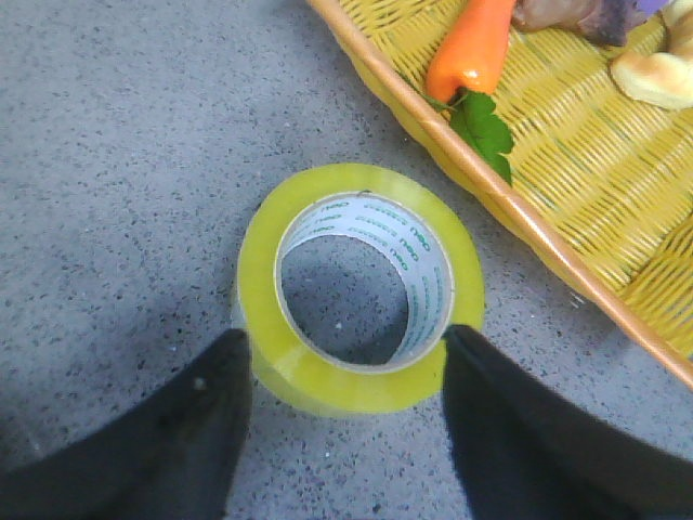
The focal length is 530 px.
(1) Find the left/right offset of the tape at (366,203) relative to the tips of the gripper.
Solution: right 1.1 cm
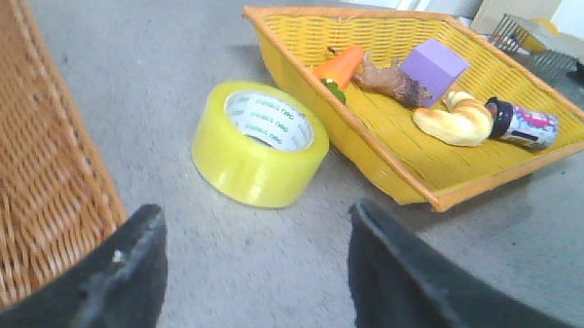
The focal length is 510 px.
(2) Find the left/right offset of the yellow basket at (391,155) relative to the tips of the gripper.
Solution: right 11.7 cm
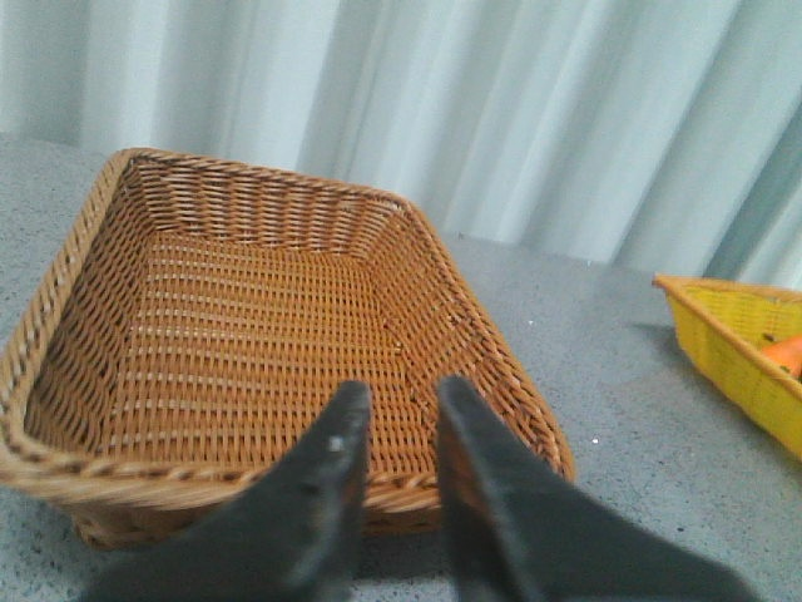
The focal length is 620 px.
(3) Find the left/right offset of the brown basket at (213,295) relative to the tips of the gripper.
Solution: left 12.0 cm
